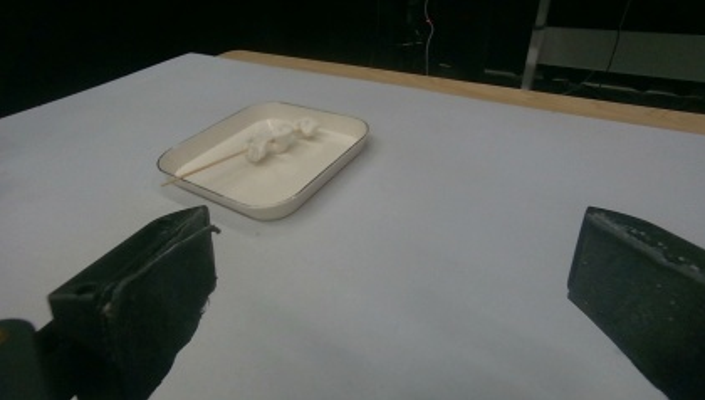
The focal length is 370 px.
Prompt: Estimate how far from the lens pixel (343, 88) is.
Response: 18.4in

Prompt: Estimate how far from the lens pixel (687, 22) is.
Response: 49.6in

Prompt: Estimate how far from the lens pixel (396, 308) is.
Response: 7.9in

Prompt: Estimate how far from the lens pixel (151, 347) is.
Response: 2.5in

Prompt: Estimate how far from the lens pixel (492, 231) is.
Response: 9.6in

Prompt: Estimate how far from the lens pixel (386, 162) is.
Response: 12.6in

